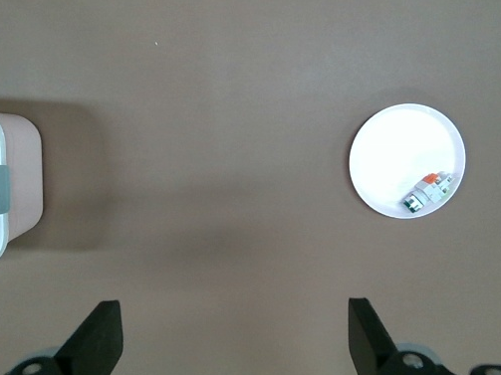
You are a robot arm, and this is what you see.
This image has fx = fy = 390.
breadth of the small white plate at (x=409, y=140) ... 18.2 cm
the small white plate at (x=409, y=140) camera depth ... 62.0 cm
